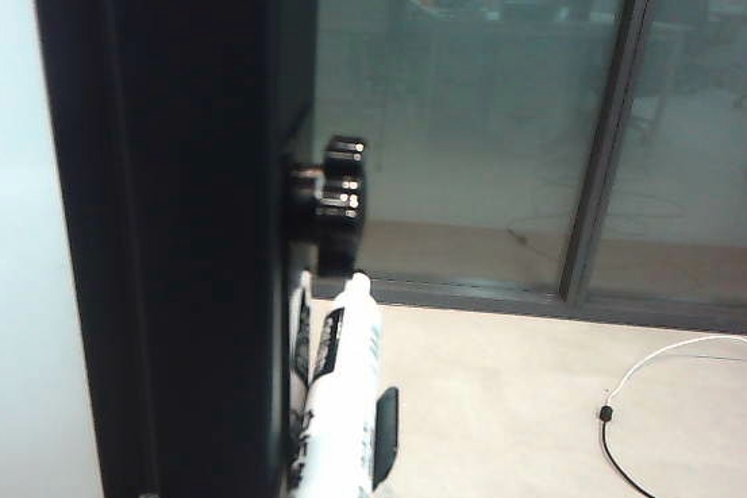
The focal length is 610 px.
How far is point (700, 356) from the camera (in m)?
1.815
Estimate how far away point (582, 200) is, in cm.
176.1
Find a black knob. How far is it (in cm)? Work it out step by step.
Location: (327, 193)
Edges: (291, 206), (365, 206)
Apparent span = 365 - 291 = 74 px
True span ~ 1.1 cm
Distance from the camera = focal length * true span / apparent span = 610 * 1.1 / 74 = 9.1 cm
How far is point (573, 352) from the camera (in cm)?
177.9
